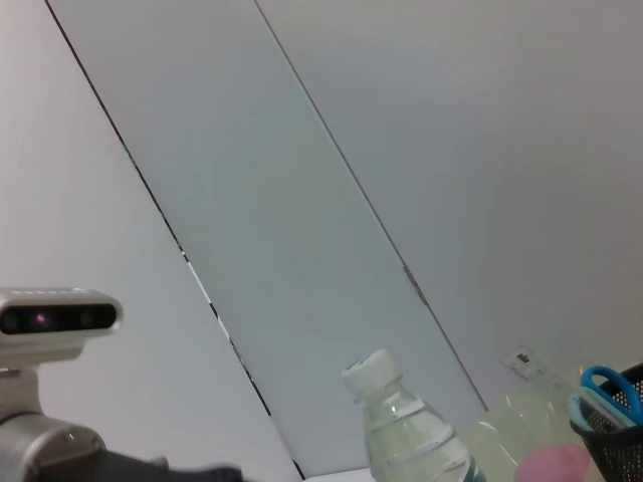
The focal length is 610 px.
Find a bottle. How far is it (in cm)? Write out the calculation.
Location: (414, 446)
Edge pixels: (367, 456), (435, 411)
Apparent size = sqrt((435 - 367)^2 + (456 - 411)^2) = 82 px
Physical size ≈ 4.9 cm
Distance = focal length * physical size / apparent size = 610 * 4.9 / 82 = 36.5 cm
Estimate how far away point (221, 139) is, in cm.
79.6
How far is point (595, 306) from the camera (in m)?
0.52
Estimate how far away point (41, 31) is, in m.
0.96
